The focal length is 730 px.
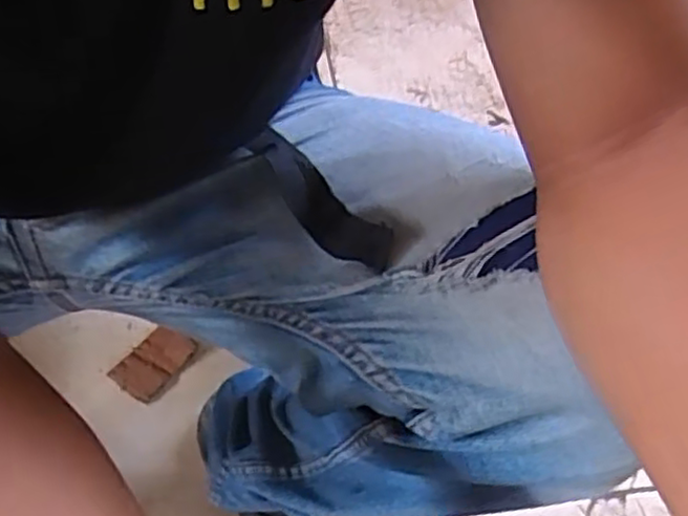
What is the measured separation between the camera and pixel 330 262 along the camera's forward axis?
345 millimetres

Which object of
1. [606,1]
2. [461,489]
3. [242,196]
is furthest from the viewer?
[461,489]

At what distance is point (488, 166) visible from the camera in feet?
1.150

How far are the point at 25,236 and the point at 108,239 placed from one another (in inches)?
1.65

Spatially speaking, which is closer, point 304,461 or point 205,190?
point 205,190

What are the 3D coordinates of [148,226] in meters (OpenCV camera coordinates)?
(-0.104, -0.017, 0.384)

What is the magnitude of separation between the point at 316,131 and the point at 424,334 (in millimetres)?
134

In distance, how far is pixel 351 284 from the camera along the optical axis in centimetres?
33.8

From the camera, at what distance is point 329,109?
0.413 meters

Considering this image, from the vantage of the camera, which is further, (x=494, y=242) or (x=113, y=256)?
(x=113, y=256)

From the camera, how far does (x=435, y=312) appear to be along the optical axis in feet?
1.064

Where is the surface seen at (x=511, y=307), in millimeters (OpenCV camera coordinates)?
(69, 21, 307)

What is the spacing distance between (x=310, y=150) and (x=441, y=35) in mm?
700

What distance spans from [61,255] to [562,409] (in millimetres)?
262

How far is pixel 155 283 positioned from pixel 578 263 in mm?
216

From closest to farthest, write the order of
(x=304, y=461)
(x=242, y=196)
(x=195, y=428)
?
(x=242, y=196)
(x=304, y=461)
(x=195, y=428)

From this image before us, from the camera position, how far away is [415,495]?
1.504 feet

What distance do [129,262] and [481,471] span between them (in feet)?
0.697

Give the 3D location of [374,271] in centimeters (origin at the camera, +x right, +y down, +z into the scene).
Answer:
(1.4, 0.6, 33.7)

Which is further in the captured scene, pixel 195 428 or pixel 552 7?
pixel 195 428

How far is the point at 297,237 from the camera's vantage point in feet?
1.169

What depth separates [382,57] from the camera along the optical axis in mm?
1000

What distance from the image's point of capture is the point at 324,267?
13.59 inches
